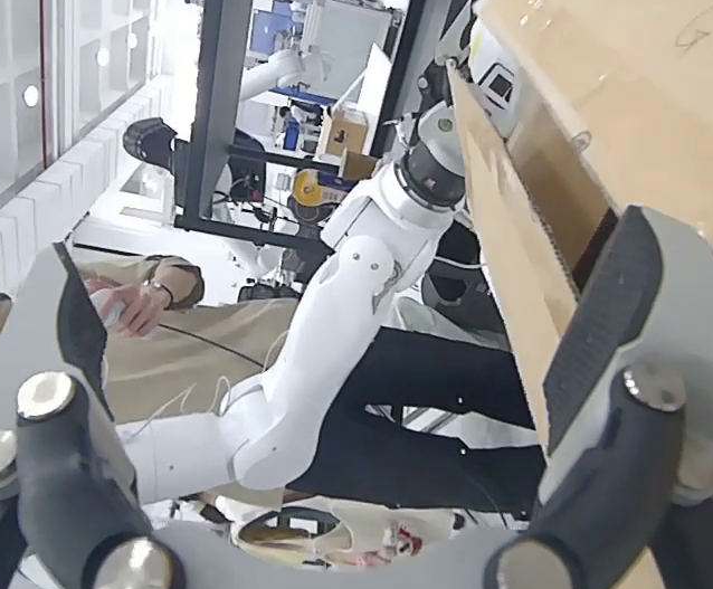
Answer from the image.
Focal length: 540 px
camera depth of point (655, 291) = 8.1 cm
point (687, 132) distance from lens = 12.2 cm
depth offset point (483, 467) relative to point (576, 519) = 85.7 cm
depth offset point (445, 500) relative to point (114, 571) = 85.5 cm
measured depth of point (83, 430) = 8.0 cm
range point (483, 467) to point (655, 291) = 90.1 cm
